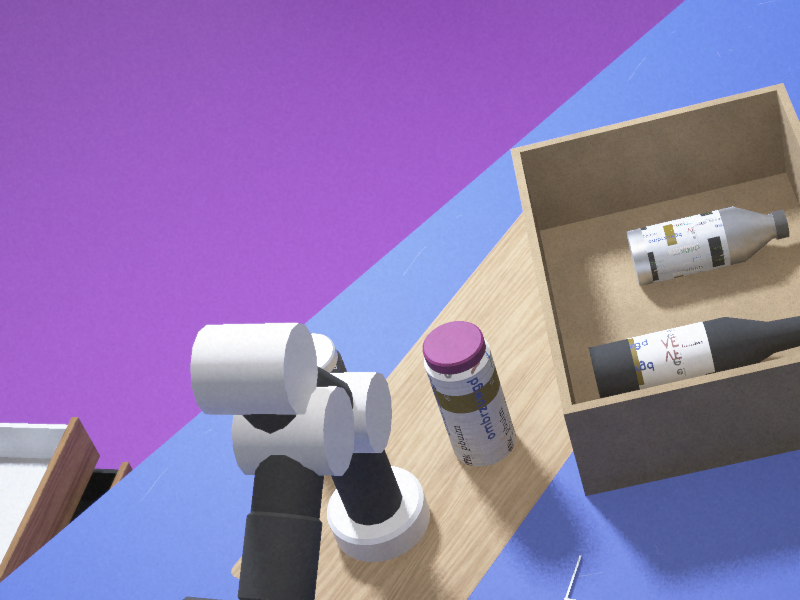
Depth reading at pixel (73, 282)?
3.5 m.
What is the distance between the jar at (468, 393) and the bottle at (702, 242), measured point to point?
0.3 m.
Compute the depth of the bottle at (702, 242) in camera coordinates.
1.7 m.
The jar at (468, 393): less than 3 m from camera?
Yes.
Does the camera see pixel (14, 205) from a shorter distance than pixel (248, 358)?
No.
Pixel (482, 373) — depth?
1.6 m.
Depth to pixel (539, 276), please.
1.7 m.
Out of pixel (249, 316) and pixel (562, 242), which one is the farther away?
Pixel (249, 316).
